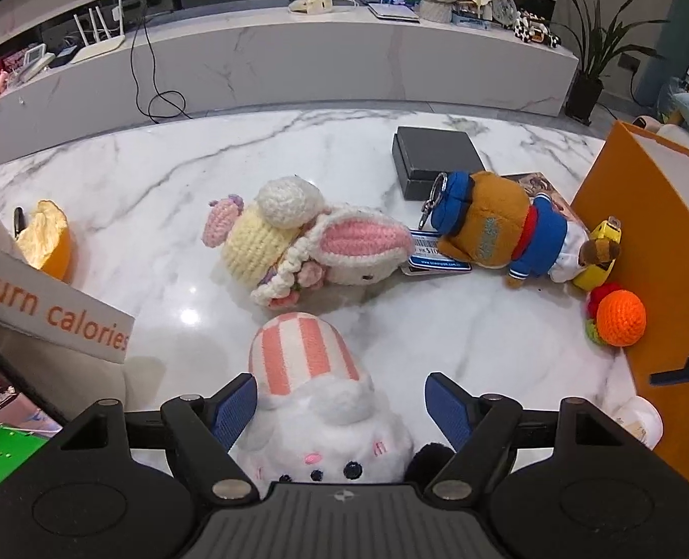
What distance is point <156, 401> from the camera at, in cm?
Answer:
20.6 cm, roughly.
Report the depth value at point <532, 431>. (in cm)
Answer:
Roughly 9.0 cm.
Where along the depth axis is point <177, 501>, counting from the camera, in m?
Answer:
Estimated at 0.052 m.
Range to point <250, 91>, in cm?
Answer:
112.9 cm from the camera.
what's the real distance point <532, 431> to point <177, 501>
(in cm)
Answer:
That's roughly 9.0 cm.
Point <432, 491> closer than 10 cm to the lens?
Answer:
yes
